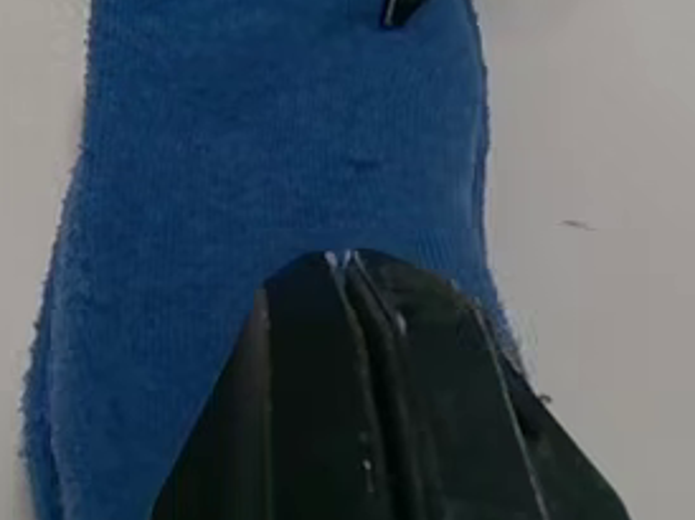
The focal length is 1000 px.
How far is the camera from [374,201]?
0.507 ft

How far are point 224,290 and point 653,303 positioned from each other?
3.18 inches

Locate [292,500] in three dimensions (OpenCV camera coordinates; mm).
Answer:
(-3, 14, 61)

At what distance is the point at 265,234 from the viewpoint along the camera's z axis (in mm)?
145

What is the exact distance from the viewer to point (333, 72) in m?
0.168

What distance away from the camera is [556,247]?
0.183 m

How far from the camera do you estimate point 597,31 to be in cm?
23.0

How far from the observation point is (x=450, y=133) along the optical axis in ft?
0.560

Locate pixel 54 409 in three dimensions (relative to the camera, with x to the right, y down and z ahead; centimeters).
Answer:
(-3.8, 1.9, 13.0)

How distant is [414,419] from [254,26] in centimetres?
11.5

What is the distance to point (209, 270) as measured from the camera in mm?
139

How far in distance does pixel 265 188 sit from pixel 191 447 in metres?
0.083

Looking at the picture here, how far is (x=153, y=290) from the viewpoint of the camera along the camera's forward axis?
136mm

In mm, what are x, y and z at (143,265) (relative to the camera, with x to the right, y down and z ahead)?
(-28, 1, 139)

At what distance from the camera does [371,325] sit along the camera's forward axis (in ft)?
0.247
